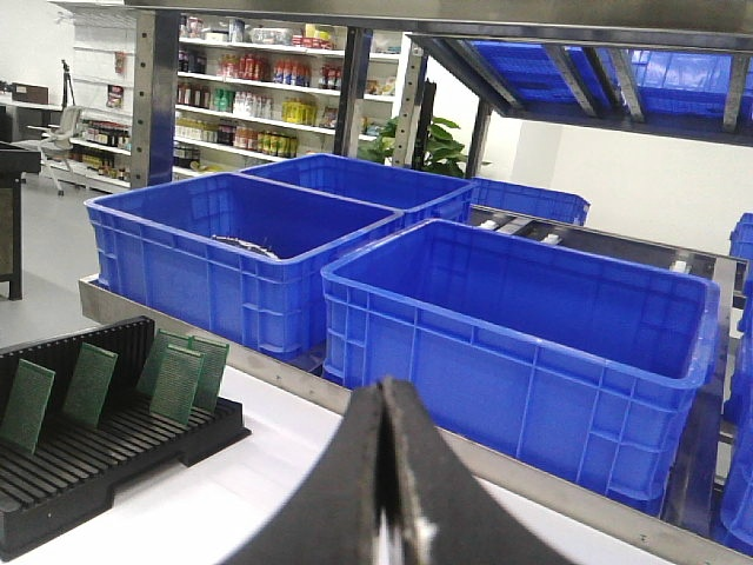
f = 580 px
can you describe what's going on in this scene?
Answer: a dark gripper is pointed over a white surface, with big blue plastic crates on a metal rack in front of it and a black slotted holder with green boards on the left. in the background there are white shelves stocked with colorful bottles and packages, plus a leafy green plant.
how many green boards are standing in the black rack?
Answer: there are five green boards in the black rack.
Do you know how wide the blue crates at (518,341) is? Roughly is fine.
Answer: For the blue crates at (518,341), the width is 42cm.
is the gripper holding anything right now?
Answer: no, the gripper isn't holding anything.
